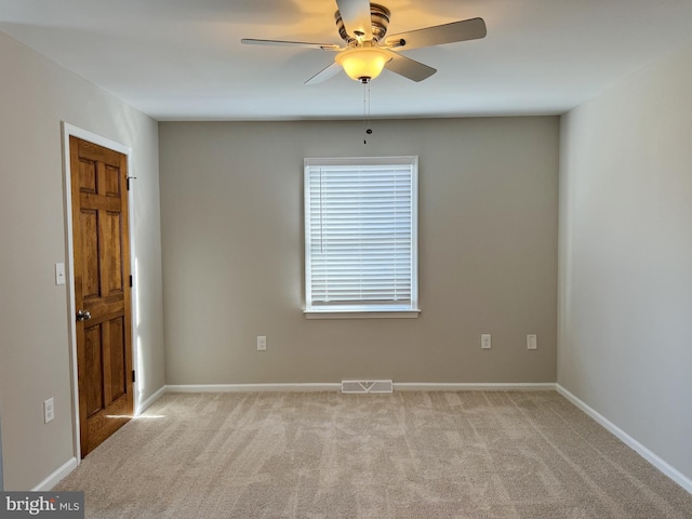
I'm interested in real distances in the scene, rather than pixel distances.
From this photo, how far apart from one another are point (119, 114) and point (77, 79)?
540mm

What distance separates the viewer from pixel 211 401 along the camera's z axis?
402 centimetres

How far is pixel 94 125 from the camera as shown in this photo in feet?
10.3

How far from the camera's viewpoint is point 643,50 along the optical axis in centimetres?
261

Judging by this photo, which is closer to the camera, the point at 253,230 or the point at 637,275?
the point at 637,275

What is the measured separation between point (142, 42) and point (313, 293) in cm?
245

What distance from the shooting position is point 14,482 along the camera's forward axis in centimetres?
233

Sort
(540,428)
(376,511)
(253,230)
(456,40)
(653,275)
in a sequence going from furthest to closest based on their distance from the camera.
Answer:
1. (253,230)
2. (540,428)
3. (653,275)
4. (376,511)
5. (456,40)

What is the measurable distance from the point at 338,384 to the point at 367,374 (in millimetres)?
275

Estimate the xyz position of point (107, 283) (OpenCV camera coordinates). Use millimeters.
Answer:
(-1710, 175, 3312)

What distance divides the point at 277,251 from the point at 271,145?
963 mm

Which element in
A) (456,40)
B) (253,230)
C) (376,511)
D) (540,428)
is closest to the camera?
(456,40)

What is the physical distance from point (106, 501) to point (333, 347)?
2.19 meters

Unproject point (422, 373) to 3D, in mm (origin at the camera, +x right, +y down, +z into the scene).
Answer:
(704, 1053, 4262)

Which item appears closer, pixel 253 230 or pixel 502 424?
pixel 502 424

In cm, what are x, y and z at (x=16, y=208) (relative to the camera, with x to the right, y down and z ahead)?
(-169, -26, 238)

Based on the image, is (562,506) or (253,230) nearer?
(562,506)

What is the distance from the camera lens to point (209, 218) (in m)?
4.23

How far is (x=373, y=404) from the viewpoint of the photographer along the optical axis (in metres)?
3.89

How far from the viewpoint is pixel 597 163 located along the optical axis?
3.50 meters

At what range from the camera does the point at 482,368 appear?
4.25m

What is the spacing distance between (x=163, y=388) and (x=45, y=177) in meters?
2.32

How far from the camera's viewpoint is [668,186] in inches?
106
